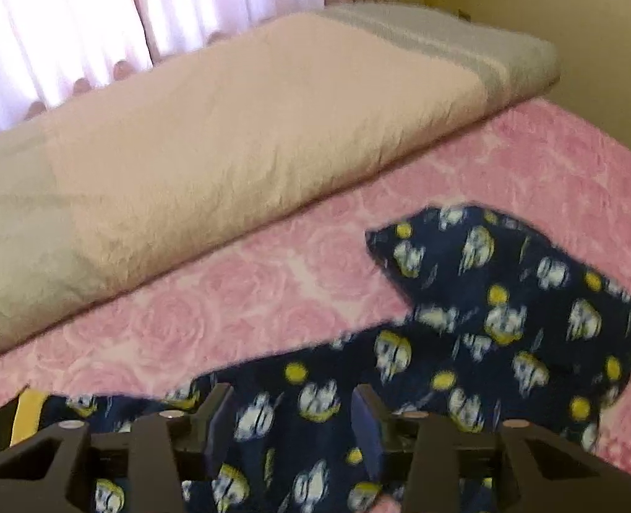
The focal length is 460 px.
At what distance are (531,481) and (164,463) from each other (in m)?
0.067

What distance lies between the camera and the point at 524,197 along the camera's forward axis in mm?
801

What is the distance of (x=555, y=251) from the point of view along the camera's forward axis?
0.617 meters

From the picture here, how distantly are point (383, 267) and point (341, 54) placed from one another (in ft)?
2.009

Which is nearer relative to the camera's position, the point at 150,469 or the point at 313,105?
the point at 150,469

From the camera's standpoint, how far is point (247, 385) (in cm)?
55.3

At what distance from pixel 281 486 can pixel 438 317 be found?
298 mm

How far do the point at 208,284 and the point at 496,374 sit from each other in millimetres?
441

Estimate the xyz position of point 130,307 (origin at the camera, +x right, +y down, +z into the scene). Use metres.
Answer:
(-0.291, 0.078, 0.689)

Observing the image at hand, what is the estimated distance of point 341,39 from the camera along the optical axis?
43.71 inches

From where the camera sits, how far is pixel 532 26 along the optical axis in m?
1.684

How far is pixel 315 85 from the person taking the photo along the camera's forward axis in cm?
93.8

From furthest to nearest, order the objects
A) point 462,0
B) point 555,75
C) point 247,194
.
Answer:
point 462,0 > point 555,75 > point 247,194

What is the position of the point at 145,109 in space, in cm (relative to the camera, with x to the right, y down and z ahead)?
(-36.5, -32.4, 93.3)

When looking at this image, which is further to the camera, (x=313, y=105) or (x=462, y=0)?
(x=462, y=0)

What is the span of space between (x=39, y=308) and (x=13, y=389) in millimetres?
137

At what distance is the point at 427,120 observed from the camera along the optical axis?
34.17 inches

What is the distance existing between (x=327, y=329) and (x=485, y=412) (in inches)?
9.61

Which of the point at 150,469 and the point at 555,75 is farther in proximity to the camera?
the point at 555,75

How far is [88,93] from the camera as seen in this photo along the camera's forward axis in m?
1.072

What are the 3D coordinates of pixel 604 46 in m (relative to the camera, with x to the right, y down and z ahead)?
(1.152, -0.850, 1.454)

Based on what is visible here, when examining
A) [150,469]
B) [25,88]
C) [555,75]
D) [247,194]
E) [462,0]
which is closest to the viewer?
[150,469]

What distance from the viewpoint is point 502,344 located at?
53.7 centimetres
